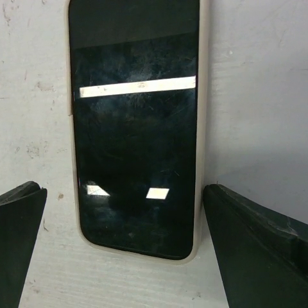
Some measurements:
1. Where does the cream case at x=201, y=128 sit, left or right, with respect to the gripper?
right
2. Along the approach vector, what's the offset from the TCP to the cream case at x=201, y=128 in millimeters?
18
